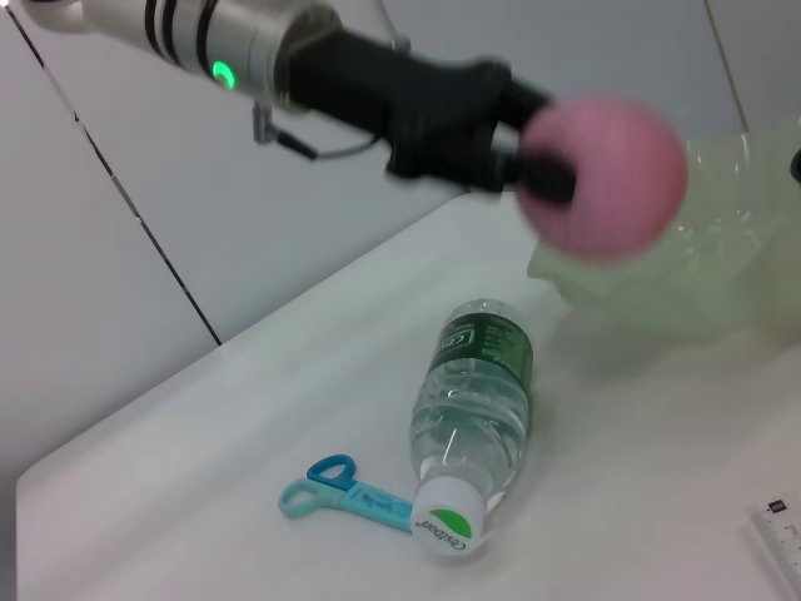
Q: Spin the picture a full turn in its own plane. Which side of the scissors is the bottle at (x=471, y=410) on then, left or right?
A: right
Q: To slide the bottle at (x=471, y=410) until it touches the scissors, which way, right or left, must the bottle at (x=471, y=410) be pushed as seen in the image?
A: left
